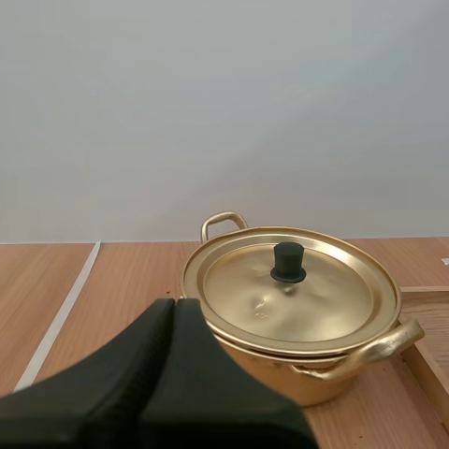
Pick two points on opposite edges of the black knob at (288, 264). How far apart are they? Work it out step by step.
Real span: about 3.2 cm
Edges: (288, 241), (288, 282)
Span in the image = 282 - 241 = 41 px
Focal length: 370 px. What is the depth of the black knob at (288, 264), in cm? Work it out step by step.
Distance from the camera = focal length * real span / span in the image = 370 * 3.2 / 41 = 28.9 cm
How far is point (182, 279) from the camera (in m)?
0.295
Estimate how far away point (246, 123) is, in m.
0.437
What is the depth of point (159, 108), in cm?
42.6
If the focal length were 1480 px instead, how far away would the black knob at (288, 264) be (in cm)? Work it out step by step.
Distance from the camera = focal length * real span / span in the image = 1480 * 3.2 / 41 = 115.5 cm
